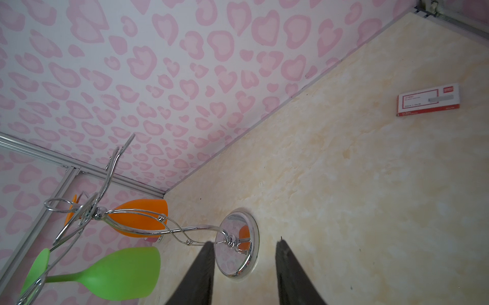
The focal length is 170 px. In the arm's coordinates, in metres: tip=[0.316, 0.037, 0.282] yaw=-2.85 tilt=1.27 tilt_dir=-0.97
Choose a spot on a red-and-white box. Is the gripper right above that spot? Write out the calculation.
Red-and-white box: pixel (437, 98)
Going straight down, the gripper lands at: (371, 279)
Gap right in the picture: about 0.187 m
Gap up in the picture: about 0.214 m
Picture right, in the arm's axes = (cos(yaw), sin(yaw)) = (cos(-2.85), sin(-2.85)) = (-0.958, -0.287)
Picture up, in the arm's axes = (-sin(yaw), cos(yaw)) = (0.287, -0.958)
Move = gap right * picture right + gap up * picture up = 0.187 * (-0.958, -0.287) + 0.214 * (0.287, -0.958) = (-0.118, -0.259) m
Goal = tip + move = (0.316, 0.037) + (-0.118, -0.259) = (0.198, -0.222) m
Length of the move = sqrt((-0.118)^2 + (-0.259)^2) = 0.285 m
Lined up (within 0.02 m)? 0.285 >= 0.02, so no
